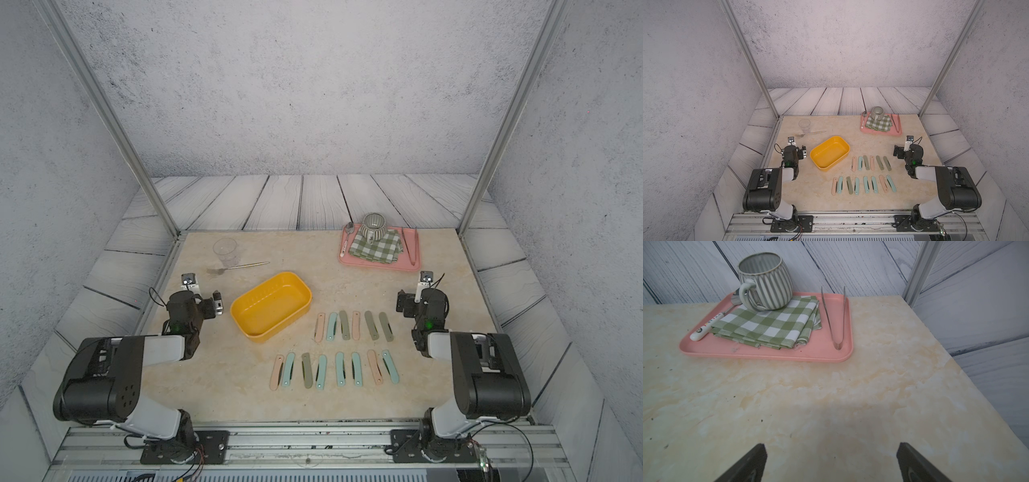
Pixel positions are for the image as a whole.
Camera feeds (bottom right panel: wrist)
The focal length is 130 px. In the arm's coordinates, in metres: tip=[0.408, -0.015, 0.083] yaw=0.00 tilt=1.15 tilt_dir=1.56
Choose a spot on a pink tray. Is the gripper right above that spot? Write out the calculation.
Pink tray: at (768, 355)
Spot straight below the gripper: (832, 461)
Gap right in the image ≈ -0.110 m
Gap up in the image ≈ 0.139 m
Image right, in the arm's axes = (cos(yaw), sin(yaw)) = (cos(0.00), sin(0.00)) = (1.000, 0.000)
Image up, in the arm's axes = (-sin(yaw), cos(yaw)) = (0.000, 1.000)
Move = gap right × image right + gap up × image up = -0.110 × (1.000, 0.000) + 0.139 × (0.000, 1.000) = (-0.110, 0.139) m
Target = tip + move = (0.408, -0.015) + (-0.110, 0.139) = (0.298, 0.124) m
Length of the move = √((-0.110)² + 0.139²) = 0.177 m
Lined up (within 0.02 m)? 0.177 ≥ 0.02, so no
